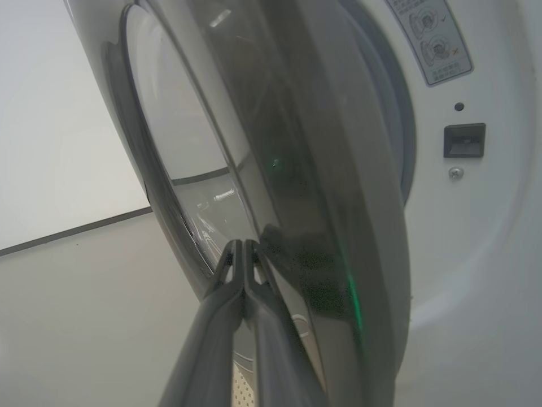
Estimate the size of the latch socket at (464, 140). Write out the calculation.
Real size ≈ 2.2 cm
Edges: (464, 124), (464, 157)
Apparent size = 157 - 124 = 33 px
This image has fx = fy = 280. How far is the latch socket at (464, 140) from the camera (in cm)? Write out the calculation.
Depth = focal length * real size / apparent size = 280 * 2.2 / 33 = 18.7 cm
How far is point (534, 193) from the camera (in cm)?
15.8
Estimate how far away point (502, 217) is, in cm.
18.0
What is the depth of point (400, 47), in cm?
18.0
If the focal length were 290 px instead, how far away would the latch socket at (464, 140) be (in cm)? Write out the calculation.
Depth = focal length * real size / apparent size = 290 * 2.2 / 33 = 19.3 cm
